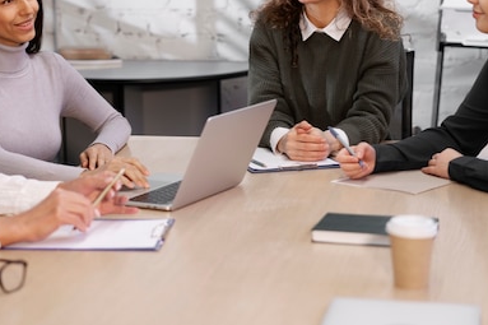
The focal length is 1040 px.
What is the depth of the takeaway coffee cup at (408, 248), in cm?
155.8
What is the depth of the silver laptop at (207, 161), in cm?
209.8
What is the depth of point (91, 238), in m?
1.834
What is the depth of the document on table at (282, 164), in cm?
243.0
